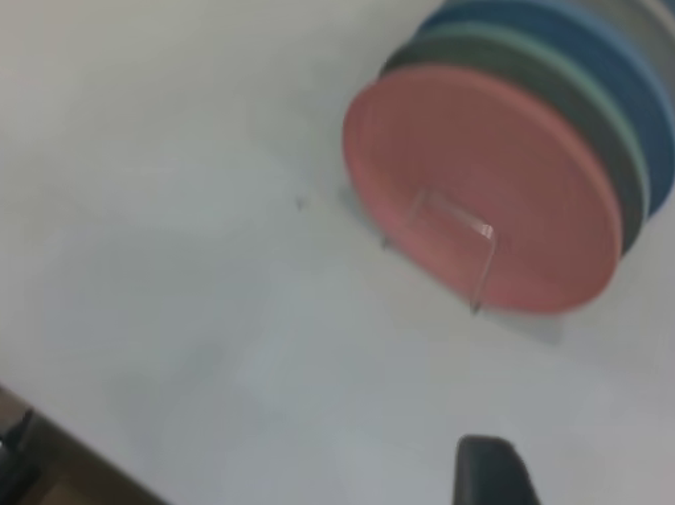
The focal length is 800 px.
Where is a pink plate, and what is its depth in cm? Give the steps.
Location: (454, 155)
Edges: (362, 94), (610, 280)
Size in pixels = sqrt((610 - 362)**2 + (280 - 94)**2) = 310 px
Physical size ~ 18.8 cm
Depth = focal length * physical size / size in pixels = 800 * 18.8 / 310 = 48.5 cm
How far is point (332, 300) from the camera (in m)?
0.596
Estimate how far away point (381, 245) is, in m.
0.615
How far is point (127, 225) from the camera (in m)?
0.616
